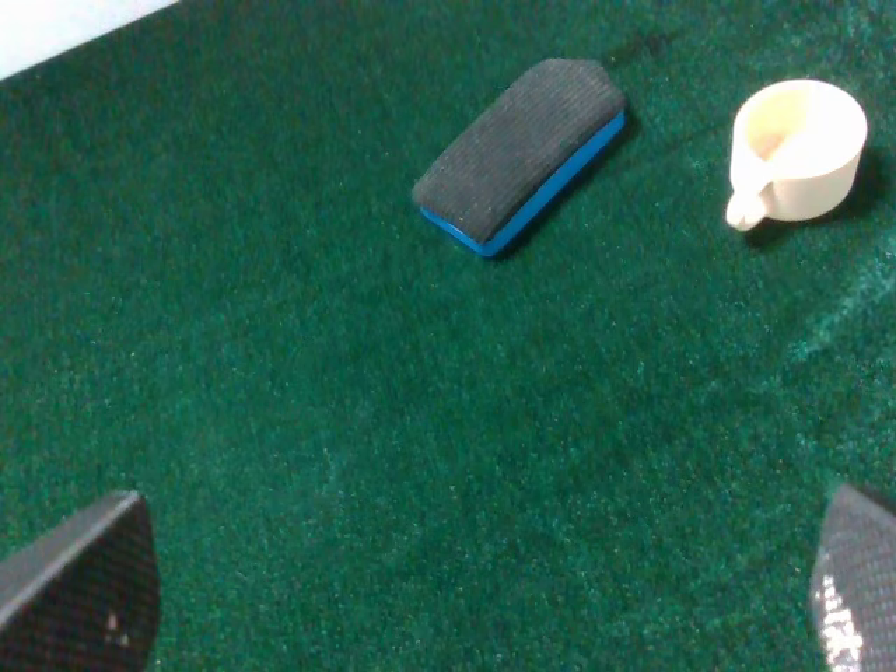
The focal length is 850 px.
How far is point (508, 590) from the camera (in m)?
0.328
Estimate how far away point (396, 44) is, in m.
0.502
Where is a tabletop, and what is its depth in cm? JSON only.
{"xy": [352, 422], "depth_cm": 38.1}
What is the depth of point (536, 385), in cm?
37.0
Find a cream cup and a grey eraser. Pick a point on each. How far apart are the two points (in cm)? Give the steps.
Cream cup: pixel (794, 149), depth ≈ 39.1 cm
Grey eraser: pixel (521, 156), depth ≈ 40.8 cm
Difference across the image ≈ 12.3 cm
Depth difference = 40.8 − 39.1 = 1.7 cm
Distance = √(difference across the image² + depth difference²) = √(12.3² + 1.7²) = 12.4 cm
